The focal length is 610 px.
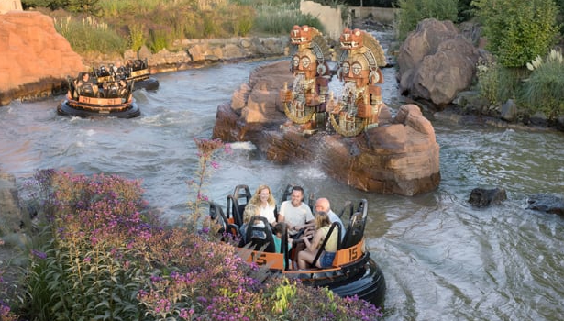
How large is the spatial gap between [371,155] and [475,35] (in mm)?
13516

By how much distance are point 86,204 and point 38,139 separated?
8.94 meters

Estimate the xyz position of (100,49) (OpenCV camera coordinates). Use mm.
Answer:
(-6690, -4071, 22680)

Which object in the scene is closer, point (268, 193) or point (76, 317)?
point (76, 317)

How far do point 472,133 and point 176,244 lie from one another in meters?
11.2

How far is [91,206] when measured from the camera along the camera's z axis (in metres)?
4.86

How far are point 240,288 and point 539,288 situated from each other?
4570 millimetres

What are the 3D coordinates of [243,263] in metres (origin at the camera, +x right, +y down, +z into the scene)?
(-0.29, 0.79, 4.68)

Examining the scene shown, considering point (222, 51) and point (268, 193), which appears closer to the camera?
point (268, 193)

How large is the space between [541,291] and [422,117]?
12.9 feet

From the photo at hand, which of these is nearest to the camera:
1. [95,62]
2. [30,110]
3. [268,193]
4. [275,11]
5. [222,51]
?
[268,193]

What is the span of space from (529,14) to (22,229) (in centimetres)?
1345

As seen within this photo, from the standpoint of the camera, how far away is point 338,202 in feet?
32.2

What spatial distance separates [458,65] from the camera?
55.2 feet

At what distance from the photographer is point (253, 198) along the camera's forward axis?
671 cm

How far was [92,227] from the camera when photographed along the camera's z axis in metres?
4.66

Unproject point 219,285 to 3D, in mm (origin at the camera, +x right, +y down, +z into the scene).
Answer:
(-416, 835, 4092)

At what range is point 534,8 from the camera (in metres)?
15.6

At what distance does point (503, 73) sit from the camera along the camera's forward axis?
15.6 metres

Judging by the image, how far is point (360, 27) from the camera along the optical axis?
36.9m

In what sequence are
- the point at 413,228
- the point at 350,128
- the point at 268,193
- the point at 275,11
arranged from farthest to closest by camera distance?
1. the point at 275,11
2. the point at 350,128
3. the point at 413,228
4. the point at 268,193

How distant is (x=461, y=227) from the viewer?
8938 millimetres
